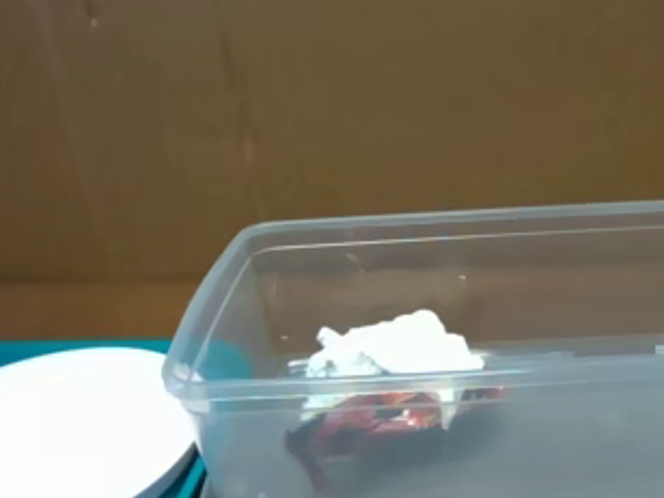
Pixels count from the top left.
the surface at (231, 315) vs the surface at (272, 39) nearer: the surface at (231, 315)
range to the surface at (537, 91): 0.55 m
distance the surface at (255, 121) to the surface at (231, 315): 0.26 m
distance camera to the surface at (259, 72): 0.58 m
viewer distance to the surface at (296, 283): 0.45 m
